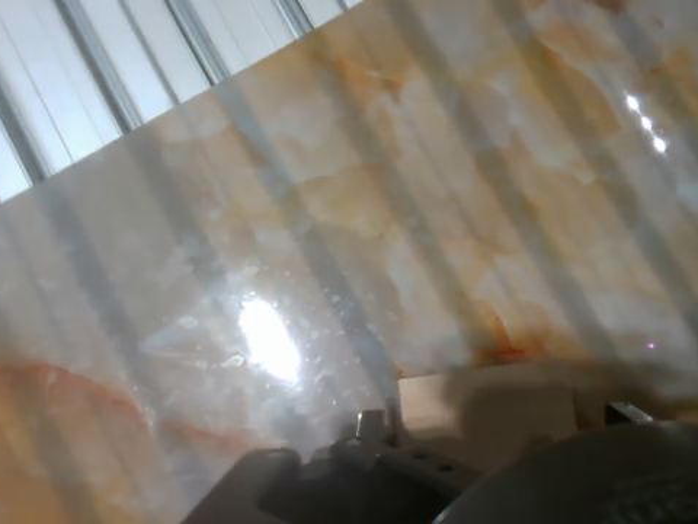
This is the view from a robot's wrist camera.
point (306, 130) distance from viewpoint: 304 millimeters
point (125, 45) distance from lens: 312 millimeters
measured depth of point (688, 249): 294 millimeters
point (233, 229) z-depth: 298 millimeters
